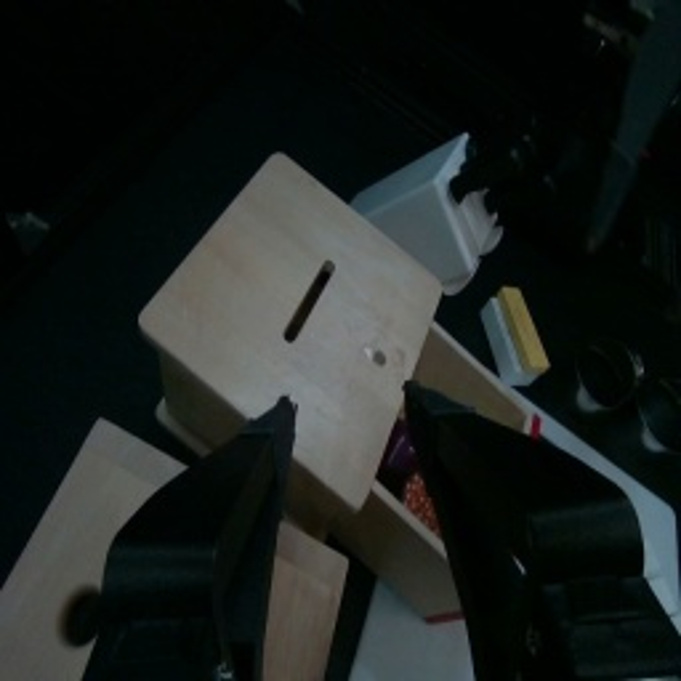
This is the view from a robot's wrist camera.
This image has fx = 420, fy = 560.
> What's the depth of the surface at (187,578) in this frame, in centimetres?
7.0 centimetres
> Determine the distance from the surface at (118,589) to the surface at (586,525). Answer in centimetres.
8.0 centimetres
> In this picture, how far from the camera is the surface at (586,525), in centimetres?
7.2 centimetres
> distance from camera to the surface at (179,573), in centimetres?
7.0 centimetres
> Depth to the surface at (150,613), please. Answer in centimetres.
6.9 centimetres
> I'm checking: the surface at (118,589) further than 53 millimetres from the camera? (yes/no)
yes
